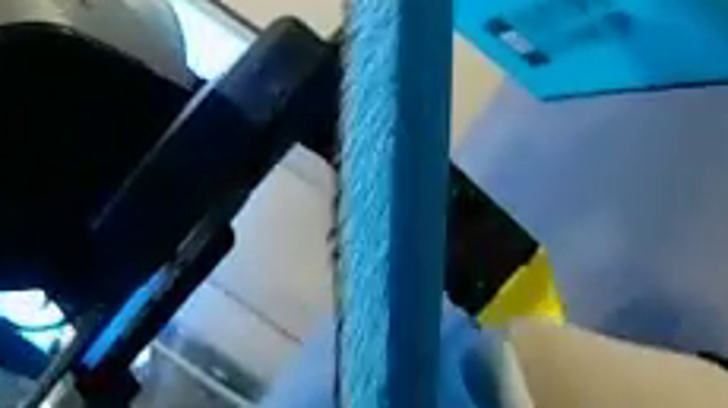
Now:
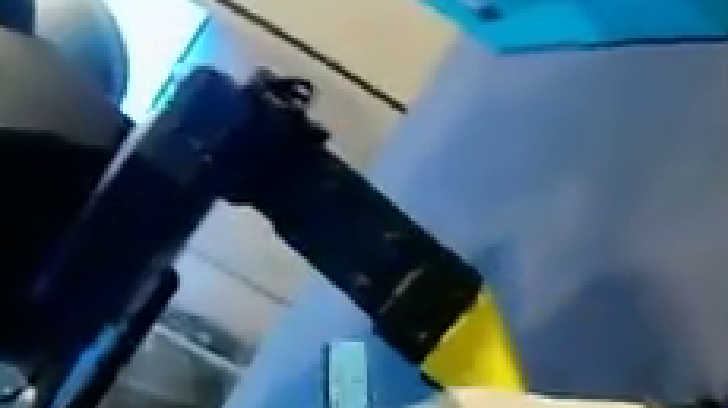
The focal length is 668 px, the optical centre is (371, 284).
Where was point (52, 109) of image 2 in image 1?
[138, 48]
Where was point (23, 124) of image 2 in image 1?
[113, 43]
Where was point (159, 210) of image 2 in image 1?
[230, 152]
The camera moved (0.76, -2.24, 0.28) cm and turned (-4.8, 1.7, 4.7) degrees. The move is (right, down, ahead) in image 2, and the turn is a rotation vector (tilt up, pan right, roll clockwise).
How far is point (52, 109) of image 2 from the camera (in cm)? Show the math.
In image 1: (138, 48)
Lens distortion: too large to triangulate
Depth by eye ≈ 13.1 cm
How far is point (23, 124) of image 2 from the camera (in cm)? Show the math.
In image 1: (113, 43)
Lens distortion: too large to triangulate
Depth by eye ≈ 11.4 cm
